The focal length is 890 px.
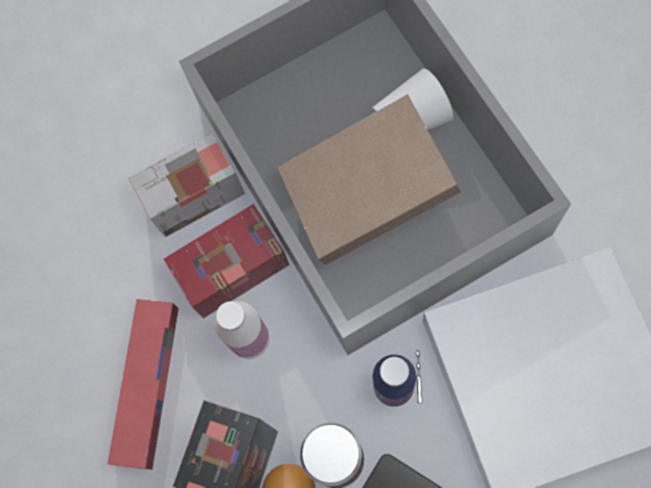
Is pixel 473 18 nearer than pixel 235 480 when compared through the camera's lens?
No

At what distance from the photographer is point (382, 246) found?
3.721ft

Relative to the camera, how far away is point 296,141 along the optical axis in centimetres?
118.3

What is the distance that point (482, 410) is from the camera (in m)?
1.02

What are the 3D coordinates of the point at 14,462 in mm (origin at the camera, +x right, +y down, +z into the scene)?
(-379, 266, 1091)

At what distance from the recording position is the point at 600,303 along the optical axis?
1043mm

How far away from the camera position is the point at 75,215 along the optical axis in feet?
3.87

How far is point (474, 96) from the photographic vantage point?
107.8cm

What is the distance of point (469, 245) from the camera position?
3.697 ft

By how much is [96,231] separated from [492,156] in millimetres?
522

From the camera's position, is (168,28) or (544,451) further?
(168,28)

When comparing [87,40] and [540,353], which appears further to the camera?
[87,40]

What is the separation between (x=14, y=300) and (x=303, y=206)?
0.40 metres

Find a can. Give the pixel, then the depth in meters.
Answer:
(332, 455), 0.949 meters

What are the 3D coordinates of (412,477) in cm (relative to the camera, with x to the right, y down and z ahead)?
(10.2, 27.3, 104.7)

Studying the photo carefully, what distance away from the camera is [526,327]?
1041 millimetres

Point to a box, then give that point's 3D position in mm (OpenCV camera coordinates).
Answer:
(143, 384), at (-218, 169, 1071)

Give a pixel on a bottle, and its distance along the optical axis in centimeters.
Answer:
[241, 329], 99.6 centimeters

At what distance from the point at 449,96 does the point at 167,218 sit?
0.40 meters

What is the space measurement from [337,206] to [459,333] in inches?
8.18
